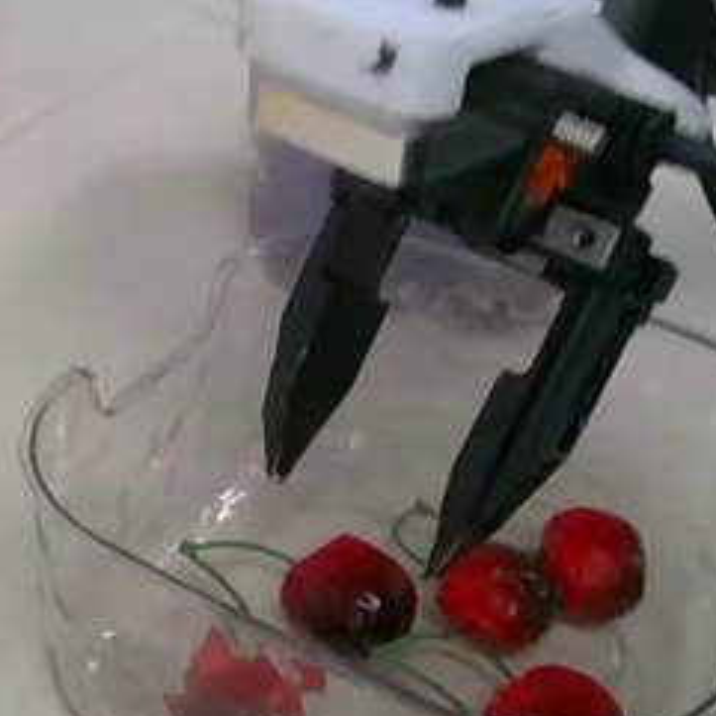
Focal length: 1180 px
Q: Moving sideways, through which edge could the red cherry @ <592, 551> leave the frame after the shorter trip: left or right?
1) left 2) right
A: 2
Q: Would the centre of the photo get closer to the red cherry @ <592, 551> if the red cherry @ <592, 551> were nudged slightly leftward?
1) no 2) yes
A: 2
